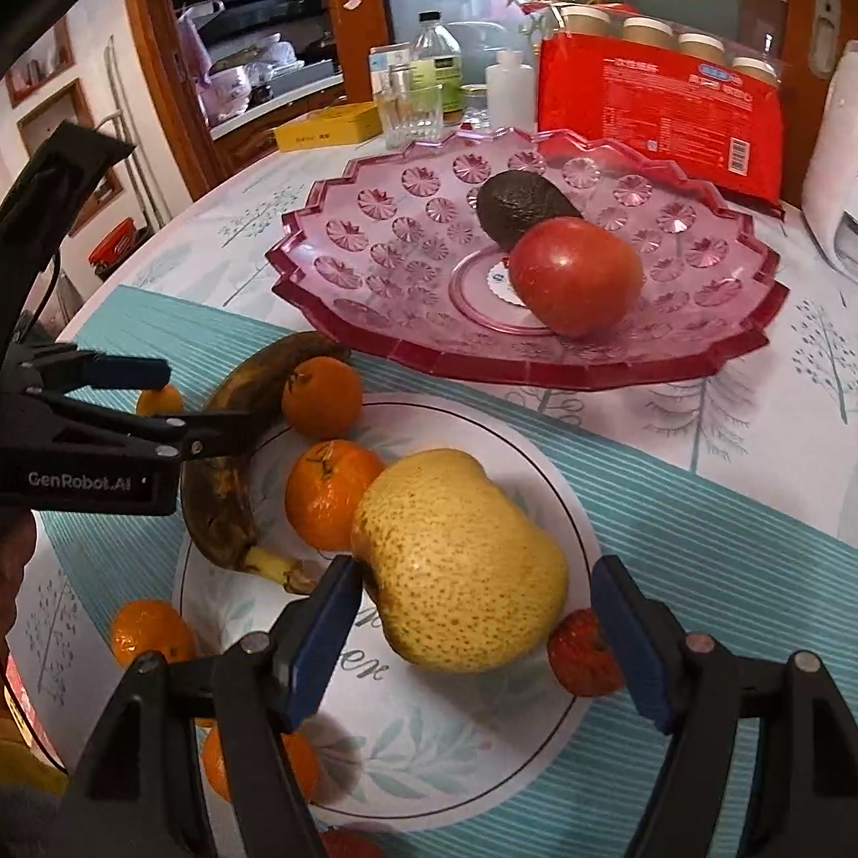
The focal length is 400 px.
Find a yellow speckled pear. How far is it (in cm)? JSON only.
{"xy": [461, 561], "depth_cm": 9.3}
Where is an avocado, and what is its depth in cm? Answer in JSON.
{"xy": [521, 205], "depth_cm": 21.0}
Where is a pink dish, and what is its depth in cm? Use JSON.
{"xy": [369, 251], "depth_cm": 21.6}
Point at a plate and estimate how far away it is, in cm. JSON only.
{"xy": [474, 726], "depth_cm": 12.7}
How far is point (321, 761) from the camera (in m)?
0.12
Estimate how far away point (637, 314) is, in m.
0.20
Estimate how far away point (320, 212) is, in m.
0.20
